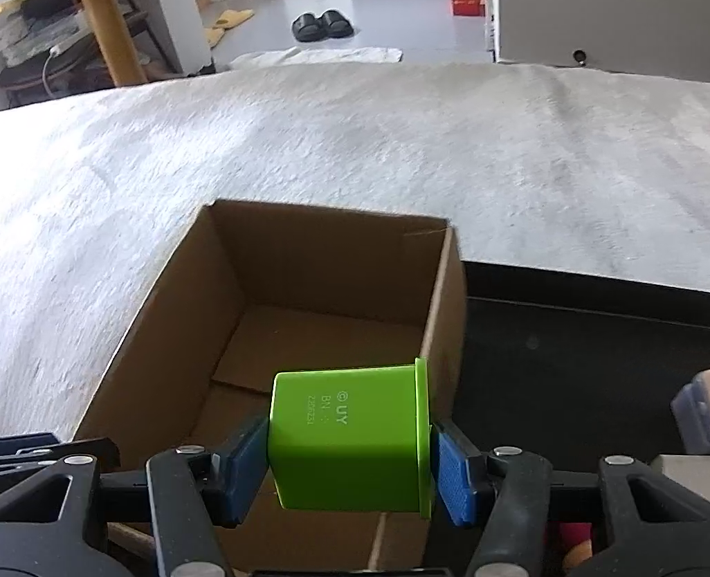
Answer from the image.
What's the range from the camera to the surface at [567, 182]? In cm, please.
45.4 centimetres
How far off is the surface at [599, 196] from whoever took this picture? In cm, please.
43.4 centimetres
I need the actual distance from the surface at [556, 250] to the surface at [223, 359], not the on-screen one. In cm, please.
27.1 centimetres
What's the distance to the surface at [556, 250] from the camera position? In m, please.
0.398 metres
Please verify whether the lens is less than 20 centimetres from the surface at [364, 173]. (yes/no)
no
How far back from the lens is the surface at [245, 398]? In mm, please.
325 millimetres
